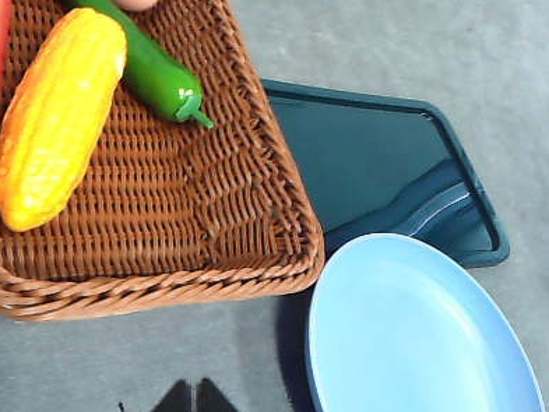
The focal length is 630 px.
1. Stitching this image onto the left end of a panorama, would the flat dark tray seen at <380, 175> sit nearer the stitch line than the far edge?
yes
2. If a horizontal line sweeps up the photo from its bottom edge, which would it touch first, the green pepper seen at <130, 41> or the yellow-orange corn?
the yellow-orange corn
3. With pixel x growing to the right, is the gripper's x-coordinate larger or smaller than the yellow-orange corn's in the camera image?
larger
